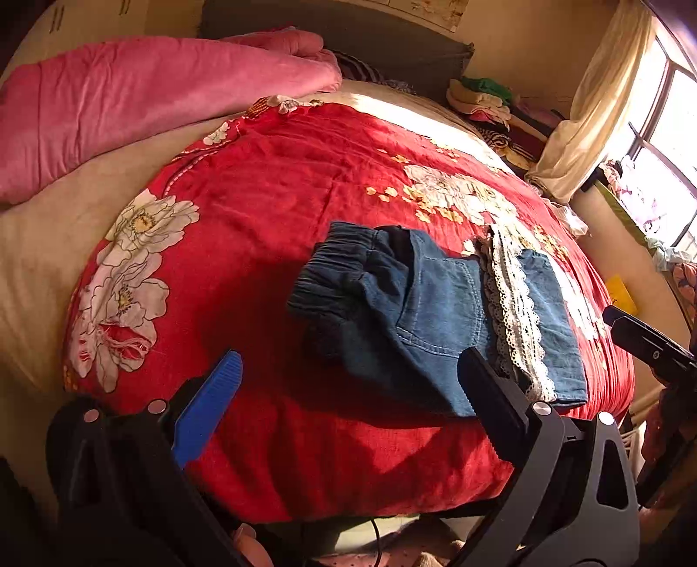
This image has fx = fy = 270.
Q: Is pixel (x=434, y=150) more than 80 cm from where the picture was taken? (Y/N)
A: N
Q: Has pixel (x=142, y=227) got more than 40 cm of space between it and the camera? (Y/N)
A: N
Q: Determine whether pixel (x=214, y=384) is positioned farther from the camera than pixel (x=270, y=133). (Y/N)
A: N
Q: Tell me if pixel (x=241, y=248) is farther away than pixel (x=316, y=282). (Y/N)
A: Y
